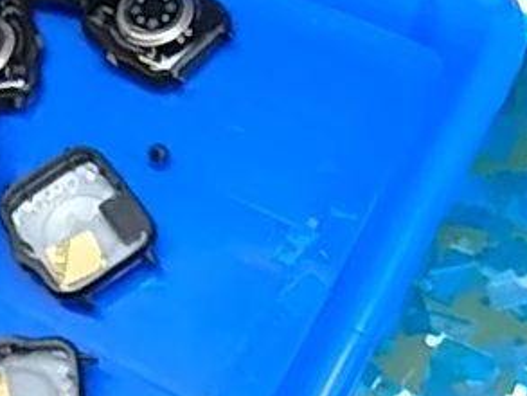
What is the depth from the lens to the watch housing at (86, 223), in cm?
31.0
